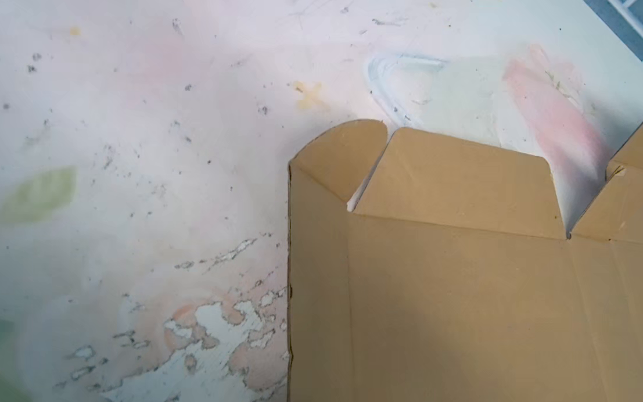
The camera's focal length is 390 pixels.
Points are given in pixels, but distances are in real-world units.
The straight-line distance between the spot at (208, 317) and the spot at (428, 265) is 0.115 meters.
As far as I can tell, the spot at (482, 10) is 0.334 meters from the camera.
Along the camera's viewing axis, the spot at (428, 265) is 0.209 meters out.
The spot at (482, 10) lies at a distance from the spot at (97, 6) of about 0.278 meters.
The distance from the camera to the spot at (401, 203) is 0.218 meters.
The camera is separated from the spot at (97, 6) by 0.211 meters.
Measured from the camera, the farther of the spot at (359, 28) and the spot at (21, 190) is the spot at (359, 28).
